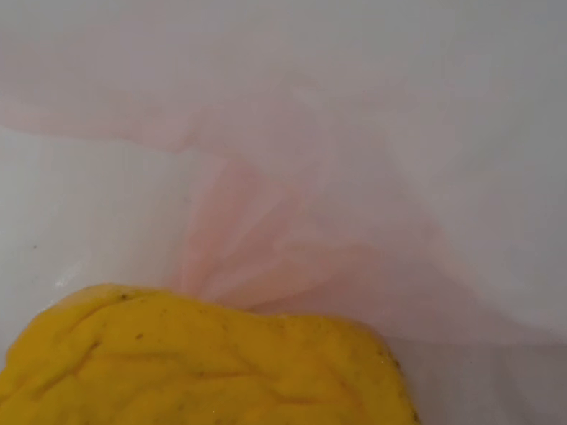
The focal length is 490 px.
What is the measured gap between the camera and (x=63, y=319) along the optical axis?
0.08 m

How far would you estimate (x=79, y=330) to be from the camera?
0.08 meters

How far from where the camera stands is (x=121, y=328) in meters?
0.08

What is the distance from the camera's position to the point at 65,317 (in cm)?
8.1
